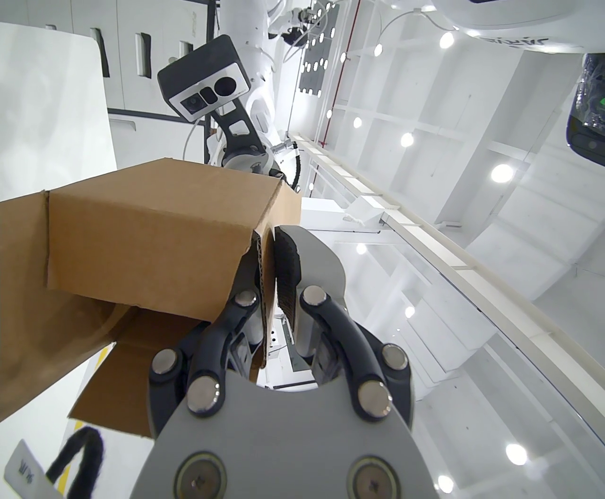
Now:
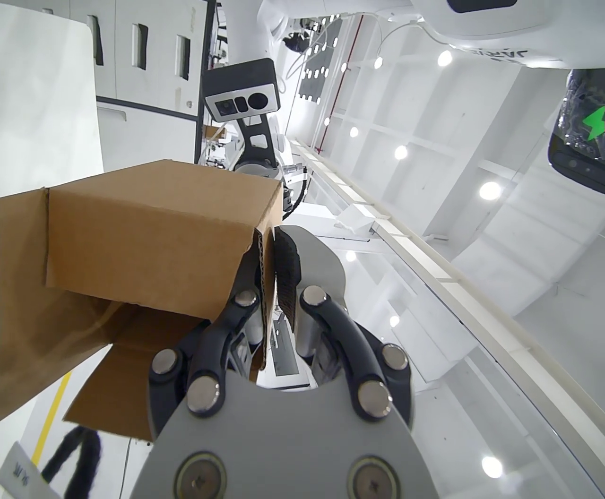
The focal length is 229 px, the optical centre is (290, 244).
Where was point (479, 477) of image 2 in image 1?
[503, 464]
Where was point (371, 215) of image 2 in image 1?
[380, 206]
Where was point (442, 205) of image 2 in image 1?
[452, 191]
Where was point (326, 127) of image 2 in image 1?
[329, 119]
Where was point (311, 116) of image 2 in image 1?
[313, 110]
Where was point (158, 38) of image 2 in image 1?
[161, 46]
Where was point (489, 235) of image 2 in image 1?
[503, 219]
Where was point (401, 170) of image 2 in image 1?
[408, 158]
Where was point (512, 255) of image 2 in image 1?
[528, 239]
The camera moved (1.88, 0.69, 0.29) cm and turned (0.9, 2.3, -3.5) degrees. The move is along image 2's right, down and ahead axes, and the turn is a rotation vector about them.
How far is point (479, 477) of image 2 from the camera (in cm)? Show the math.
Same point in image 1: (503, 464)
Lens distortion: too large to triangulate
Depth by eye: about 398.4 cm
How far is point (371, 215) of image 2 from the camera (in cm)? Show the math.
Same point in image 1: (380, 206)
Lens distortion: small
Without the rotation = (380, 206) rotated by (-0.9, -2.3, 3.5) degrees = (371, 215)
Parallax in x = 371 - 371 = 0 px, too small to triangulate
Depth by eye: about 485.7 cm
